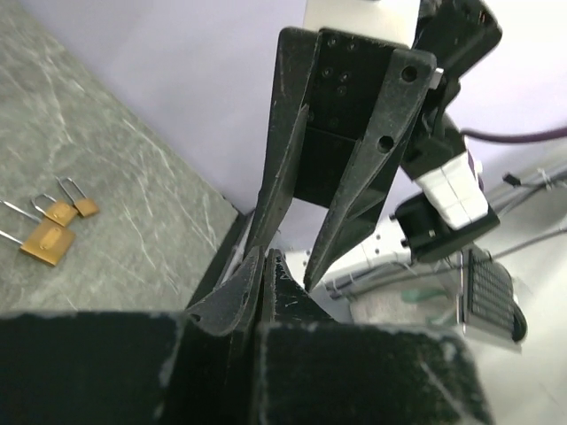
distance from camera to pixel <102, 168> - 59.7 centimetres
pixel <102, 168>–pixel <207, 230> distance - 22.5 centimetres
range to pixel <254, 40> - 66.0 centimetres
